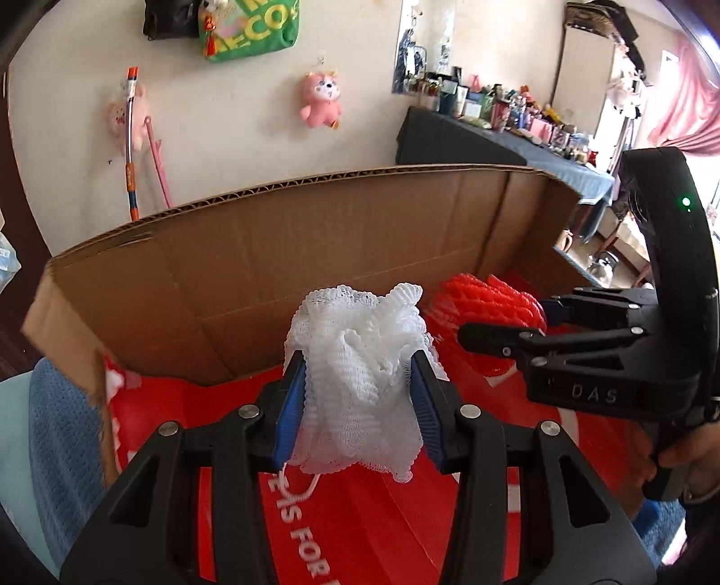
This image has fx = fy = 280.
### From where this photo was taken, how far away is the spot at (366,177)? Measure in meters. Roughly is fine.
0.12 m.

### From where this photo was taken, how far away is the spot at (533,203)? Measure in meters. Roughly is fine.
0.19 m.

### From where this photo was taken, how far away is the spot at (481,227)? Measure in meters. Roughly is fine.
0.19 m.

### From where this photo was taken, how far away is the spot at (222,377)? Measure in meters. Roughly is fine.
0.18 m.

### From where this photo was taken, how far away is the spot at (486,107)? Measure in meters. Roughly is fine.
1.00 m.

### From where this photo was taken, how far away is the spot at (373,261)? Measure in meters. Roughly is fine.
0.16 m.

